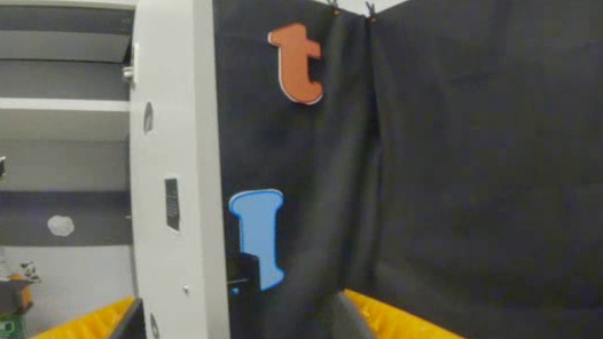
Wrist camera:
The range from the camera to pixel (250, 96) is 0.956 metres.
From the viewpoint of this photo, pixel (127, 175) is 0.696 metres away.
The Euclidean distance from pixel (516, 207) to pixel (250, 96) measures 0.793 metres.
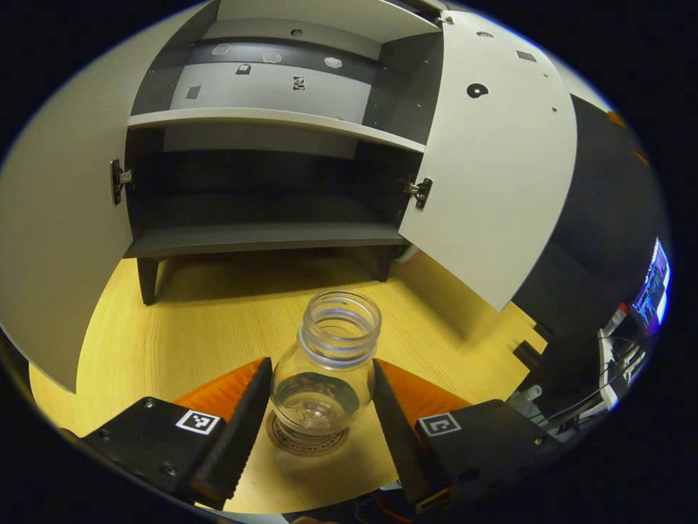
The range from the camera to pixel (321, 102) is 0.427 metres.
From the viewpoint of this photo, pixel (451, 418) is 0.066 metres away.
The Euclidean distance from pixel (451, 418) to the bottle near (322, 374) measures 0.070 metres.
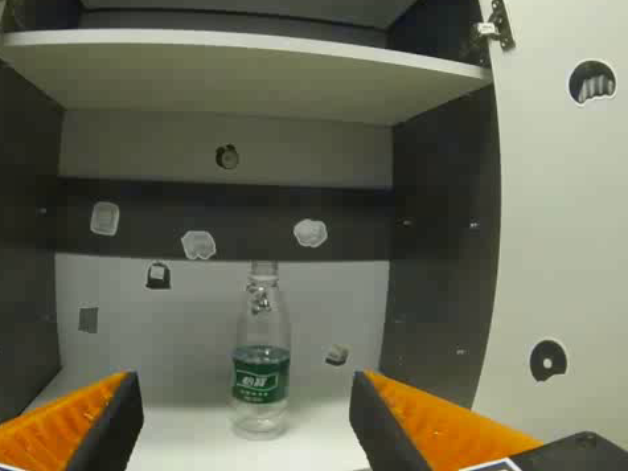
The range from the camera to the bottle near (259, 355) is 0.407 metres.
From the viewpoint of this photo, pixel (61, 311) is 0.503 metres away.
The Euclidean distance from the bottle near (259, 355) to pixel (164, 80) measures 0.340 metres.
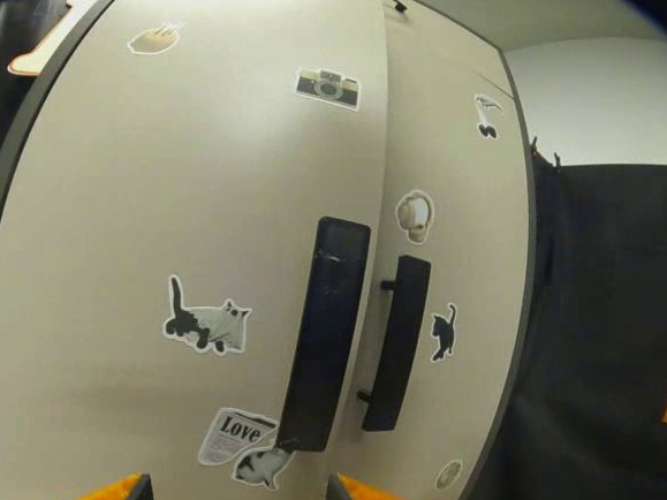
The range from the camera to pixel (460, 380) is 0.322 metres.
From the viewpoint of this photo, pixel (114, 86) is 0.213 metres away.
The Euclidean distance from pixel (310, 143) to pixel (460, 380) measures 0.270 metres.
